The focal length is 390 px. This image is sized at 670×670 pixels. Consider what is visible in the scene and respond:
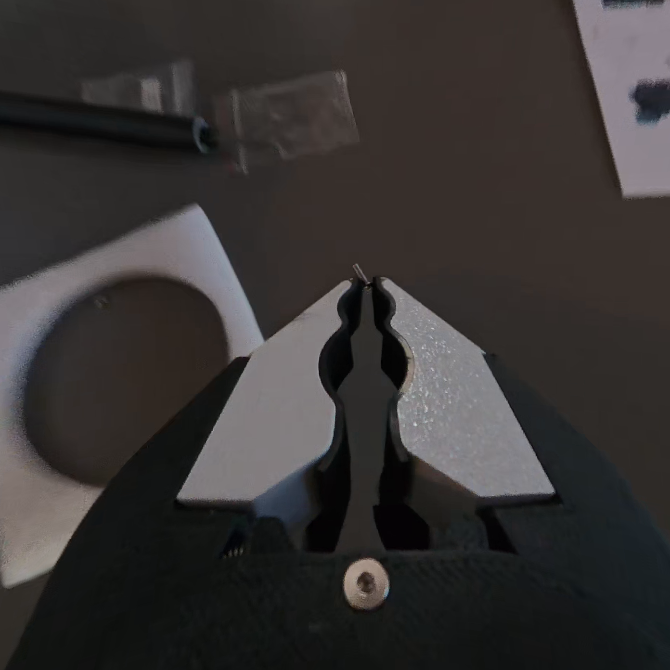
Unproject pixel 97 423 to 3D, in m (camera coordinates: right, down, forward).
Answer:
(-0.101, 0.037, 0.183)

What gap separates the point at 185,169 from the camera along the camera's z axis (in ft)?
0.681

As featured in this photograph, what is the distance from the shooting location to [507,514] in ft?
0.201

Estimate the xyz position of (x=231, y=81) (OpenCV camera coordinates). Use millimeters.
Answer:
(-56, -144, 217)

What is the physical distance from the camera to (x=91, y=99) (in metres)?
0.224

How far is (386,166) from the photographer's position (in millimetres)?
195

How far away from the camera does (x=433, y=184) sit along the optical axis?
0.190m

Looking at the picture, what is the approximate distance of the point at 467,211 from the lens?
0.185 meters

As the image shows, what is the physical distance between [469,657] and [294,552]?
2.6 centimetres

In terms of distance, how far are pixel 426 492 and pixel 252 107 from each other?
21.8 cm

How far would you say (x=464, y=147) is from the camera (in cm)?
19.3

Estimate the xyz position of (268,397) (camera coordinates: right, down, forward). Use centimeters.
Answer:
(-1.3, 1.3, 8.6)

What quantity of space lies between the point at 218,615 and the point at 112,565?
0.067 feet

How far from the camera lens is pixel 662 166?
7.02 inches

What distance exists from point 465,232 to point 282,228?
0.091m

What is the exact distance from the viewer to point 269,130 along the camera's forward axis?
20.7cm
